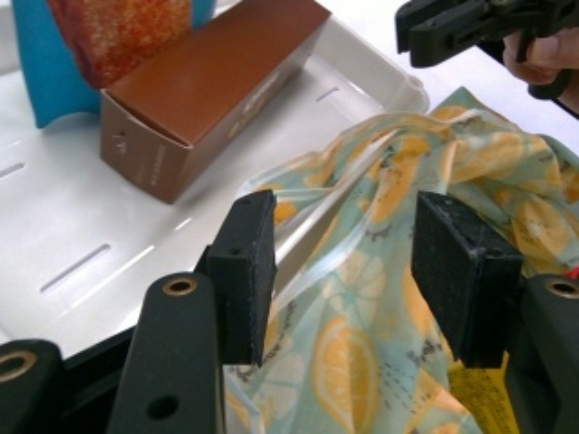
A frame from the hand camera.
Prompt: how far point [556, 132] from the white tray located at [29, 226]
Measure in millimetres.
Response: 510 mm.

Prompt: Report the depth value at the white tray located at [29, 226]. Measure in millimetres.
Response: 194 mm.

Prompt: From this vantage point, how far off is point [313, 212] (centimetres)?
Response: 21 cm.

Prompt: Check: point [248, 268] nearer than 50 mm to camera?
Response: No.

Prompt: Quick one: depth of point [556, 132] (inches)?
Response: 17 in.

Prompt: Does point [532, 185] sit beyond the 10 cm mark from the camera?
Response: Yes.

